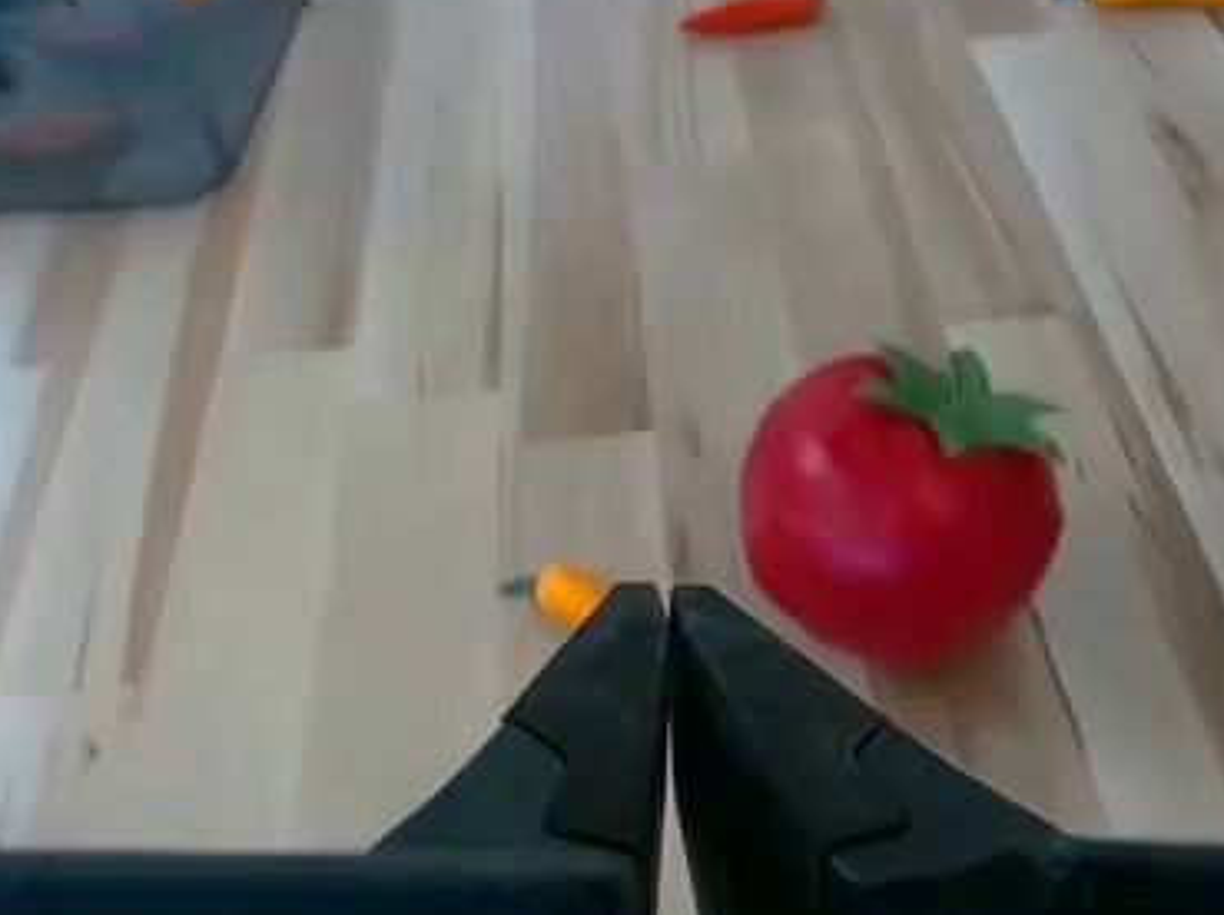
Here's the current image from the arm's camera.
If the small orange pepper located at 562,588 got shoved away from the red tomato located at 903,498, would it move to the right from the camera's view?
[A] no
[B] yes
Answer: [A] no
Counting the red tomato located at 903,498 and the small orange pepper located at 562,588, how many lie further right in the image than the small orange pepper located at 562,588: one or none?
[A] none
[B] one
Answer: [B] one
